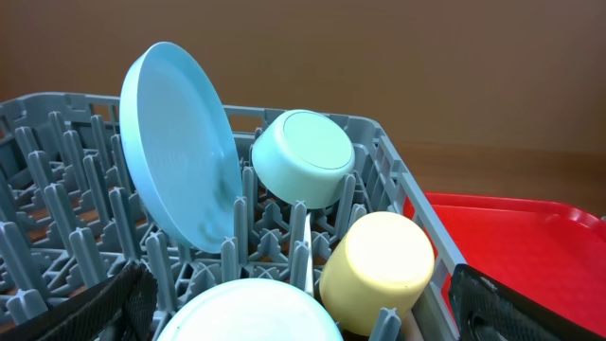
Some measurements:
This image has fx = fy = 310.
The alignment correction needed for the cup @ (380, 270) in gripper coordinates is 4.6 centimetres right and 6.1 centimetres down.
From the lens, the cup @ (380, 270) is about 18.2 centimetres away.
